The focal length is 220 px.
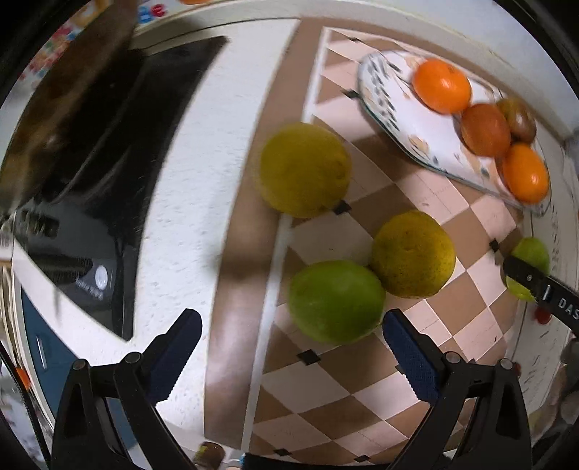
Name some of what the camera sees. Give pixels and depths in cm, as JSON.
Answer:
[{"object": "black appliance", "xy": [108, 180], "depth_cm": 18.6}, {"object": "checkered cloth", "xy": [325, 390], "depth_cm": 15.4}]

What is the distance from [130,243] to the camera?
0.583 feet

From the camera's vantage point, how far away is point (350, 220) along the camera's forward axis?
16.5 centimetres

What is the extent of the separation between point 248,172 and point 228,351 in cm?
15.0

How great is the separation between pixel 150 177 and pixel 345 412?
28.6 cm

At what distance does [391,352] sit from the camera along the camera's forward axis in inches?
5.97

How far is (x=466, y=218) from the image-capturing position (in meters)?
0.155

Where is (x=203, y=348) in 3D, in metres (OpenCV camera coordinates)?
(-0.075, 0.089, 0.166)

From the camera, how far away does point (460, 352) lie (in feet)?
0.471

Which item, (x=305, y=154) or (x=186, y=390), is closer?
(x=305, y=154)

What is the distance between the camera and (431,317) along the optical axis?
0.151 meters

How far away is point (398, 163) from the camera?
0.165m

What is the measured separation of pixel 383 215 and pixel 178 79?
0.285 meters

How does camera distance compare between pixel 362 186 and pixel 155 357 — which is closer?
pixel 155 357

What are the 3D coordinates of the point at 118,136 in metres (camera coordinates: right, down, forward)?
(-0.215, -0.136, 0.189)

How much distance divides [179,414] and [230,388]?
0.278ft

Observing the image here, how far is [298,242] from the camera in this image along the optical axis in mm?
167

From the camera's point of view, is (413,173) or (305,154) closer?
(305,154)
